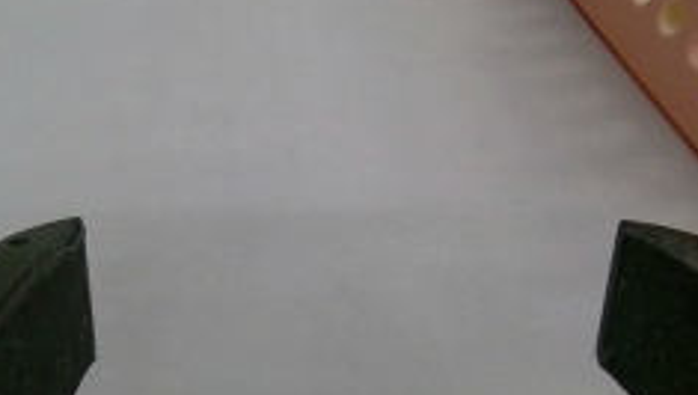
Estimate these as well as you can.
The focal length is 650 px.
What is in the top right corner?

Part of an orange-brown object with pale spots

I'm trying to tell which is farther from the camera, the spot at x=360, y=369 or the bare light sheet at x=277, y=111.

The bare light sheet at x=277, y=111 lies farther out.

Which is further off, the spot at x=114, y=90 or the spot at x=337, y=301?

The spot at x=114, y=90.

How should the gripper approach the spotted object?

Move toward the upper right, then check its full shape before grasping

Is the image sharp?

No, the image is rather soft and grainy.

